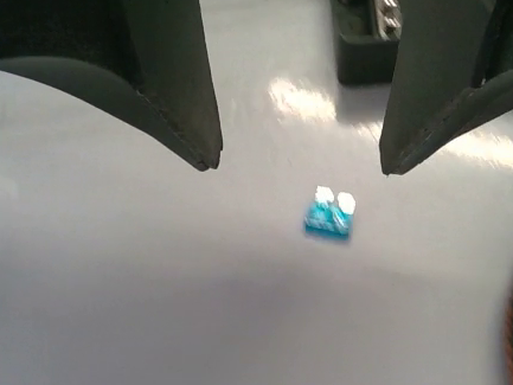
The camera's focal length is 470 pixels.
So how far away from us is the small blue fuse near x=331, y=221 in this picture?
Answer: 19.6 cm
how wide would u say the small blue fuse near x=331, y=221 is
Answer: 1.9 cm
